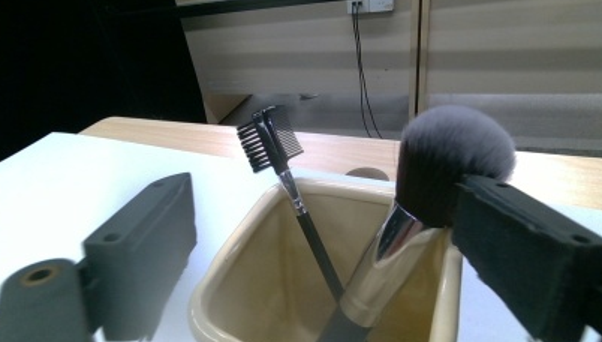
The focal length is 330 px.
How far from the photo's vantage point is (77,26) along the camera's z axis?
1241mm

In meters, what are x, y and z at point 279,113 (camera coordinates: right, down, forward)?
(-0.010, -0.026, 0.147)

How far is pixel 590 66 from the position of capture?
1.122m

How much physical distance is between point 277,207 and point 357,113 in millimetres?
1542

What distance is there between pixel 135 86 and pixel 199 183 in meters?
1.322

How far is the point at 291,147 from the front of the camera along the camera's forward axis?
0.149m

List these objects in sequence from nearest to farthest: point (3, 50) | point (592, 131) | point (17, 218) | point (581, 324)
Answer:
point (581, 324), point (17, 218), point (3, 50), point (592, 131)

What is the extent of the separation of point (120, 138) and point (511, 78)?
132.9cm

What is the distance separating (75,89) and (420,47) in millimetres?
1359

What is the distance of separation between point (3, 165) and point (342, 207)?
22.51 inches

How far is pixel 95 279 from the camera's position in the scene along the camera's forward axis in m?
0.062

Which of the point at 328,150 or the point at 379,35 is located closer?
the point at 328,150

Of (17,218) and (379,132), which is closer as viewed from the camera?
(17,218)

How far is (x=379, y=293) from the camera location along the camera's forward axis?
0.124m

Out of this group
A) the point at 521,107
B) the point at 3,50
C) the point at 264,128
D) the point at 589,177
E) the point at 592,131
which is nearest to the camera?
the point at 264,128

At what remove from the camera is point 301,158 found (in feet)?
1.301

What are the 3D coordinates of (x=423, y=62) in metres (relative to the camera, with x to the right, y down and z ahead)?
(0.489, -0.436, 1.308)

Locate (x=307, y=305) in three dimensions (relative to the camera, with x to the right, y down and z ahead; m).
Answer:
(0.004, 0.075, 0.182)

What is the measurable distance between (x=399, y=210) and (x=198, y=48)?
1.749 meters

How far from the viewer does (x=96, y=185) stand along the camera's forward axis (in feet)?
1.278

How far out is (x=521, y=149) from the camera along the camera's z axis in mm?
1364

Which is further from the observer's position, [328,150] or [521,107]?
[521,107]

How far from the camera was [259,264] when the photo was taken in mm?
143
